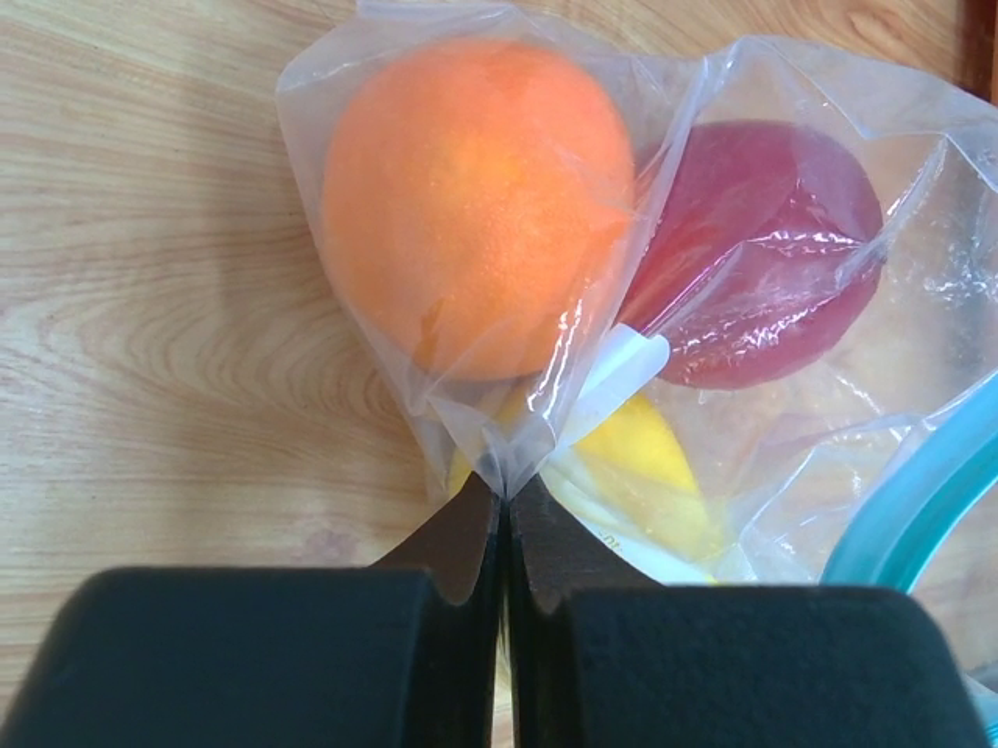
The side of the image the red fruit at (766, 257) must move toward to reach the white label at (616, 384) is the left.
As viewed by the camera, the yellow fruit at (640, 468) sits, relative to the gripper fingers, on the right.
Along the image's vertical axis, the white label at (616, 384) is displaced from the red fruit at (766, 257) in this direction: down.
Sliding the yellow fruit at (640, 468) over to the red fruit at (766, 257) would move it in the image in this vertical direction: up.
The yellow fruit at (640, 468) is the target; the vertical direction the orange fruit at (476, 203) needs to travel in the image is down.
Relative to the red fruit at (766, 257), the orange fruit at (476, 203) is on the left in the image.
